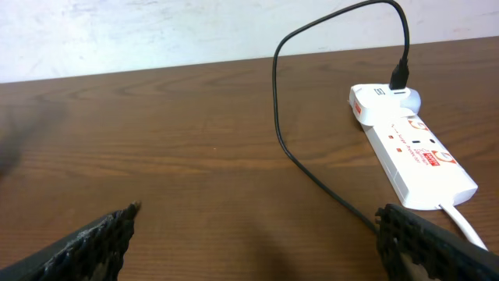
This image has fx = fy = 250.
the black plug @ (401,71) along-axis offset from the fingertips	22.2 centimetres
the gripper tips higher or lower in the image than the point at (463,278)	Higher
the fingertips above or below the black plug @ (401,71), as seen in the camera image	Below
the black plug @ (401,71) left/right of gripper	Right
